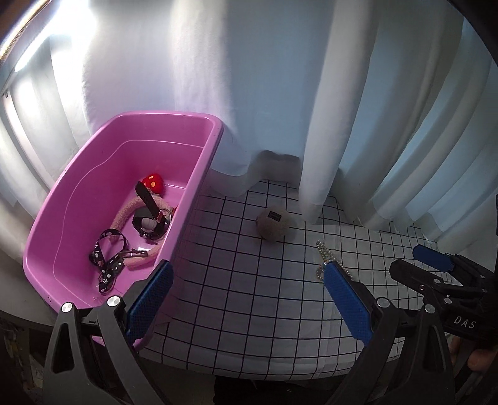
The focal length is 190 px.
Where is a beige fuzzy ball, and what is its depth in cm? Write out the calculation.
Position in the image: (273, 223)
Edges: (264, 239), (281, 207)
Span in the image = sqrt((281 - 264)**2 + (239 - 207)**2) = 36 px
True span ~ 7.2 cm
Depth = focal length * true span / span in the image = 190 * 7.2 / 36 = 38.0 cm
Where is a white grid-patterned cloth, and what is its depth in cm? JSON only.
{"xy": [249, 280], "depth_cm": 33.9}
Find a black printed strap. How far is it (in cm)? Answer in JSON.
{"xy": [107, 259], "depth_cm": 30.6}
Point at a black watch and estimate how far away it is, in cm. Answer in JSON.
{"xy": [149, 218], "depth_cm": 32.3}
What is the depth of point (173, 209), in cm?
36.8
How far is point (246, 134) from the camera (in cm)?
31.9
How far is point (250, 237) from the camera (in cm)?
38.7
